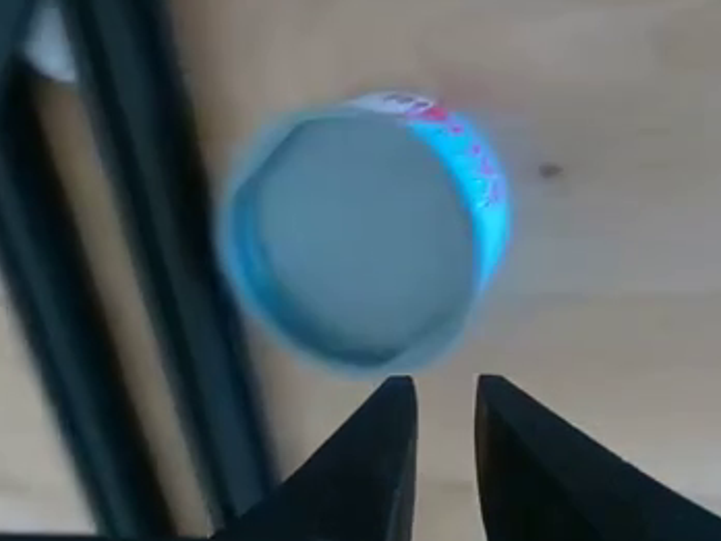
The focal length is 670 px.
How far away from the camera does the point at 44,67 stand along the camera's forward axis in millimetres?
180

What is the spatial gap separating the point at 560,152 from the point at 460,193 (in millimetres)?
35

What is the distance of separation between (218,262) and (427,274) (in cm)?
7.5

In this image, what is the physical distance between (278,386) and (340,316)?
0.063 metres

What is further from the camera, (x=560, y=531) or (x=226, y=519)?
(x=226, y=519)

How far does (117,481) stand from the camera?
234mm

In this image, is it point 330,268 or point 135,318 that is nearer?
point 330,268

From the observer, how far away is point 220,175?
0.633 ft

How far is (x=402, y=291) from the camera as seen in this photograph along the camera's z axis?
152 mm

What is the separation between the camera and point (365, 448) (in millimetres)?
76

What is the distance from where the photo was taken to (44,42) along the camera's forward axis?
0.177 m

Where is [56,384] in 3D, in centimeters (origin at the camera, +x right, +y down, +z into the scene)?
(-10.0, 3.8, 22.3)

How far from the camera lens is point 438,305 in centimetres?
14.9

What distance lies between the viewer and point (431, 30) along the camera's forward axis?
15.7 centimetres

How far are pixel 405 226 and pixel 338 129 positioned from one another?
0.082 feet

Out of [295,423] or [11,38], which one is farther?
[295,423]

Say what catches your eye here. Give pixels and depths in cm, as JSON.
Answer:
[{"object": "black frame rail", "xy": [191, 326], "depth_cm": 19.8}]

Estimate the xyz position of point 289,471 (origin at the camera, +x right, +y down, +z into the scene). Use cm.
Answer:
(-2.4, 6.8, 22.6)
